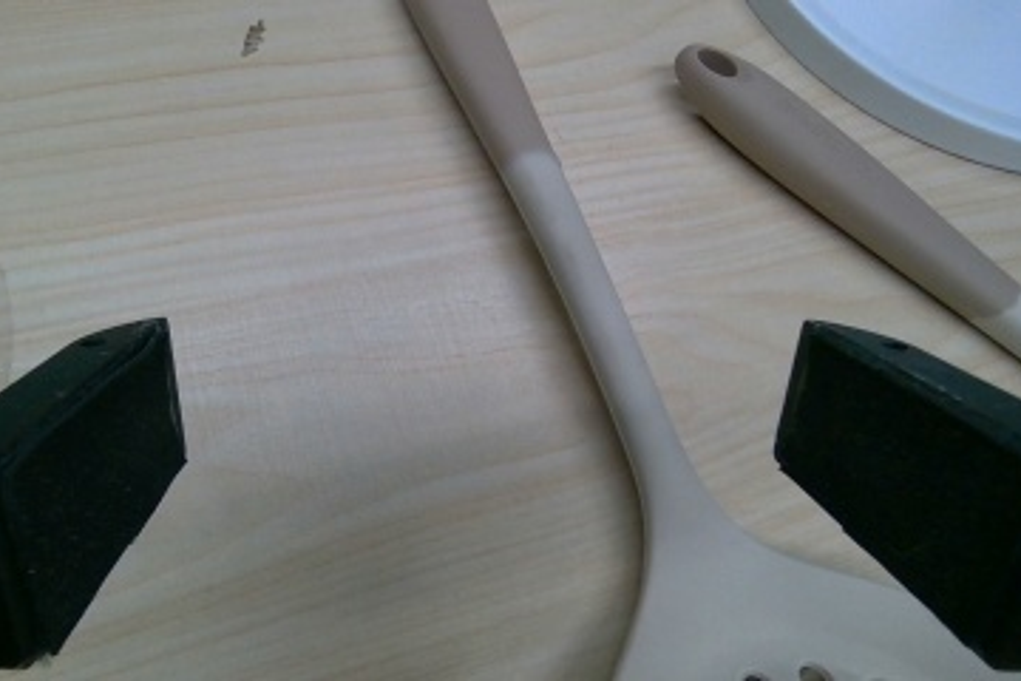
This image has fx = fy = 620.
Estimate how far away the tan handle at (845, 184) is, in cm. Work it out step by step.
True size ≈ 11.8 cm
Opposite edges: (679, 54), (1003, 308)
Size in pixels = √((1003 - 679)² + (308 - 54)²) = 412 px
Distance from the camera = focal length × true size / size in pixels = 620 × 11.8 / 412 = 17.8 cm
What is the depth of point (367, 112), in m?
0.192
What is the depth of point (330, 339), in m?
0.165
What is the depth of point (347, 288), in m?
0.170
